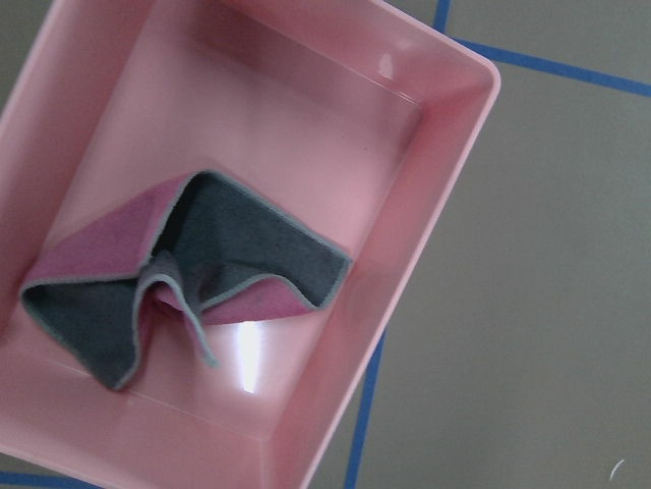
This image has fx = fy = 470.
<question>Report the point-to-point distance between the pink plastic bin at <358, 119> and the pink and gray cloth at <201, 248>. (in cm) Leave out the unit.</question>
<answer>16</answer>
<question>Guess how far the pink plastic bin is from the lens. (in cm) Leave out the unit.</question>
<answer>38</answer>
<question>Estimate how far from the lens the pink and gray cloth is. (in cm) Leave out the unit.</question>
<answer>37</answer>
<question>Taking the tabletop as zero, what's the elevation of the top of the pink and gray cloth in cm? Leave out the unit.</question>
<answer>10</answer>
